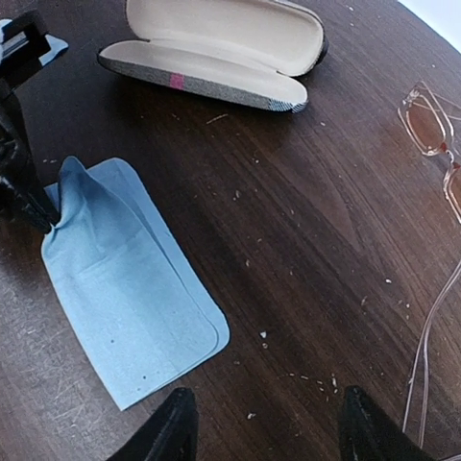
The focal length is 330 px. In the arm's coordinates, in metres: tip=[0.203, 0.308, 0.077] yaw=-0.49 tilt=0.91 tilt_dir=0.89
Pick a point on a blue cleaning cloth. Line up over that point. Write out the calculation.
Blue cleaning cloth: at (146, 321)
Where the gripper would land: (237, 395)
Error right in the picture ≈ -0.048 m
Error up in the picture ≈ 0.037 m
Picture right, in the arm's axes = (cos(yaw), sin(yaw)) = (cos(-0.49), sin(-0.49)) = (0.882, -0.471)
Picture up, in the arm's axes = (-sin(yaw), cos(yaw)) = (0.471, 0.882)
Move = error right × picture right + error up × picture up = -0.048 × (0.882, -0.471) + 0.037 × (0.471, 0.882) = (-0.025, 0.055) m
Target = tip + move = (0.203, 0.308) + (-0.025, 0.055) = (0.178, 0.363) m
Distance to move = √((-0.025)² + 0.055²) = 0.060 m
Lined up before the move (within 0.02 m)? 0.060 ≥ 0.02, so no
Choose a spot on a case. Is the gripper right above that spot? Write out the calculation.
Case: at (237, 52)
Where the gripper would land: (237, 395)
Error right in the picture ≈ -0.010 m
Error up in the picture ≈ 0.240 m
Picture right, in the arm's axes = (cos(yaw), sin(yaw)) = (cos(-0.49), sin(-0.49)) = (0.882, -0.471)
Picture up, in the arm's axes = (-sin(yaw), cos(yaw)) = (0.471, 0.882)
Move = error right × picture right + error up × picture up = -0.010 × (0.882, -0.471) + 0.240 × (0.471, 0.882) = (0.104, 0.216) m
Target = tip + move = (0.203, 0.308) + (0.104, 0.216) = (0.307, 0.524) m
Distance to move = √(0.104² + 0.216²) = 0.240 m
Lined up (within 0.02 m)? 0.240 ≥ 0.02, so no
